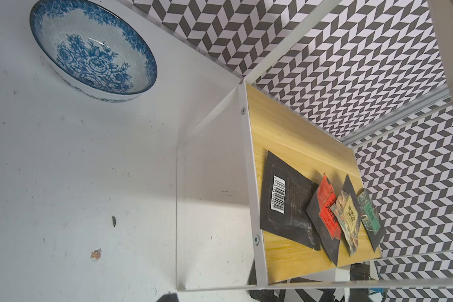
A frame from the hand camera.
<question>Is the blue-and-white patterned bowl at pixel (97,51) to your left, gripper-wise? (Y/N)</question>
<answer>Y</answer>
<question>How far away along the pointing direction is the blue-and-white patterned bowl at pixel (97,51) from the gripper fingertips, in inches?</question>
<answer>about 10.0 in</answer>
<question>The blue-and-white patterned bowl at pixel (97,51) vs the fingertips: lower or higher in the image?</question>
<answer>higher</answer>
